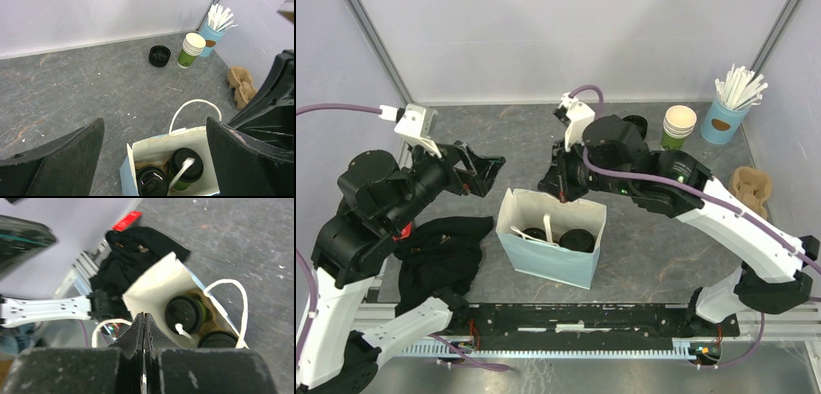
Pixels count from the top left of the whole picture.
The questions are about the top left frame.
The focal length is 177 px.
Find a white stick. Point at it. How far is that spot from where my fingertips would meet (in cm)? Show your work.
Where the fingertips would meet: at (154, 120), depth ≈ 14.9 cm
White stick: at (183, 169), depth ≈ 41.4 cm
Forward = object depth - fingertip depth = 41.4 - 14.9 = 26.5 cm
Right of the fingertips ≈ 6.6 cm
Down from the fingertips ≈ 14.8 cm
Total distance = √(forward² + right² + down²) = √(26.5² + 6.6² + 14.8²) = 31.1 cm
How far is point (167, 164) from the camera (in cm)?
48.5
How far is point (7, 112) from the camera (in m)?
0.525
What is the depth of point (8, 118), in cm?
51.6
